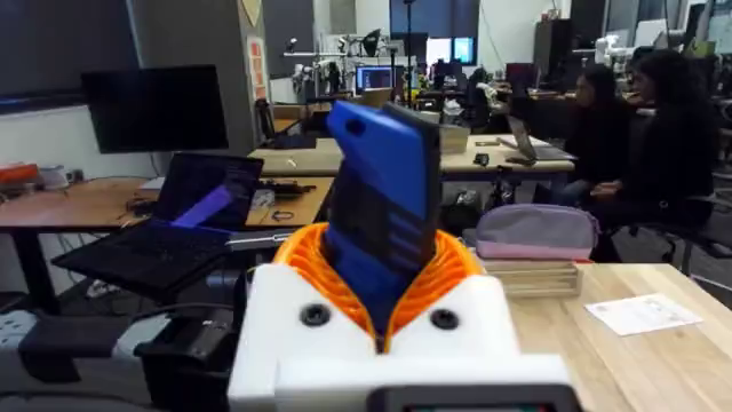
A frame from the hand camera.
range delta the surface at (x=604, y=103) minus the surface at (x=654, y=351): 174 cm
camera-to-surface at (x=482, y=259) distance: 82 cm
the surface at (x=168, y=322) camera depth: 36 cm
the surface at (x=472, y=157) or the surface at (x=60, y=191) in front: the surface at (x=60, y=191)
